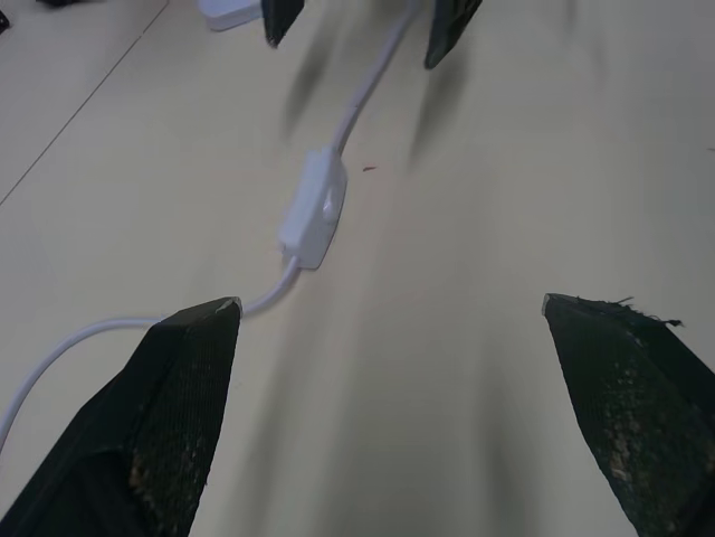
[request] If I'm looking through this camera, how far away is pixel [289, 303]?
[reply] ~0.199 metres
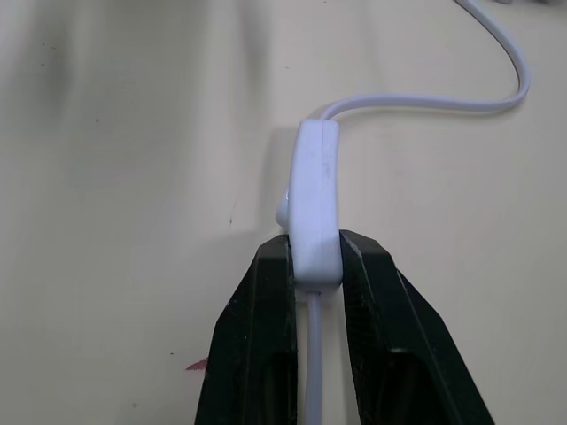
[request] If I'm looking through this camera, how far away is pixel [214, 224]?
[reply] ~0.123 metres
